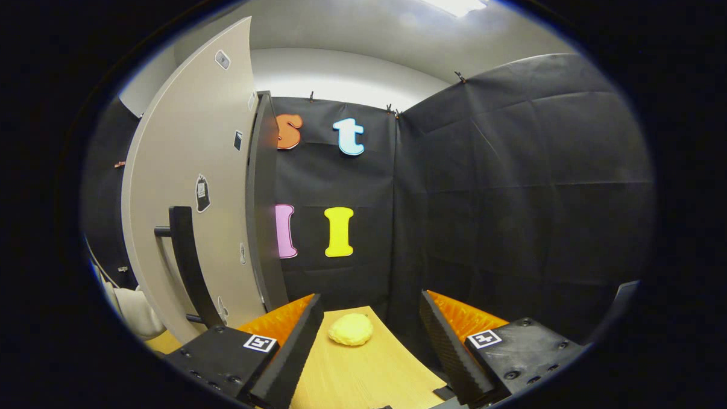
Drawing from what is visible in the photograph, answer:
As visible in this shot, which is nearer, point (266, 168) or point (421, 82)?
point (266, 168)

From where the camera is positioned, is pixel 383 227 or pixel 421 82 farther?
pixel 421 82

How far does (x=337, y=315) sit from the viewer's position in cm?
65.9

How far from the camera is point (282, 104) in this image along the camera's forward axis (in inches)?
30.67

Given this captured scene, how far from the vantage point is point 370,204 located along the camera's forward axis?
0.915 metres

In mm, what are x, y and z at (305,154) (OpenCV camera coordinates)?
(-263, -256, 820)

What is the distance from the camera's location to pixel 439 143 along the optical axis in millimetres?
704

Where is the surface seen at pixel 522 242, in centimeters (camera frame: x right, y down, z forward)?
(43.4, 11.6, 39.0)

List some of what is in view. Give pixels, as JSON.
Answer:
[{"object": "beige cabinet door", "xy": [187, 168]}, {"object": "pale sleeve", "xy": [129, 314]}, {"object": "wooden table", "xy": [355, 378]}]

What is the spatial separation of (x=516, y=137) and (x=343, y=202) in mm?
746

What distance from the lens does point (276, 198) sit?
0.774m

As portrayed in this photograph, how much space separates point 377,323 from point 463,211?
21.74 inches

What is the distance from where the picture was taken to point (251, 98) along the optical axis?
0.282 metres

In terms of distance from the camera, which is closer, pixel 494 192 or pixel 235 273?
pixel 235 273

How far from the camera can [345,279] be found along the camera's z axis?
86.5 centimetres

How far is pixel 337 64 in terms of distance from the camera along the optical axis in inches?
40.21

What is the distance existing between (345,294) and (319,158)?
747 mm

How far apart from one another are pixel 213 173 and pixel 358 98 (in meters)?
1.025
